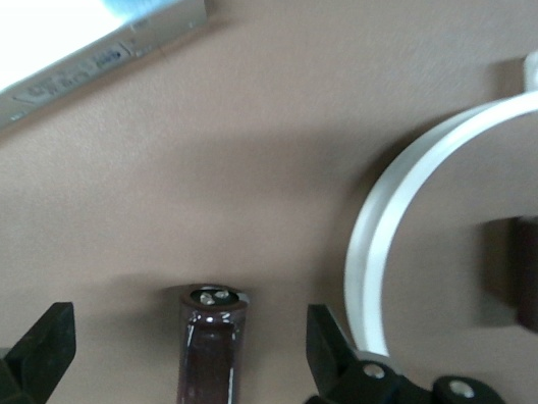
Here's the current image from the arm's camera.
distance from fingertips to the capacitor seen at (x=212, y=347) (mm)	13
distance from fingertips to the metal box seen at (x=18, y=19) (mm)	134
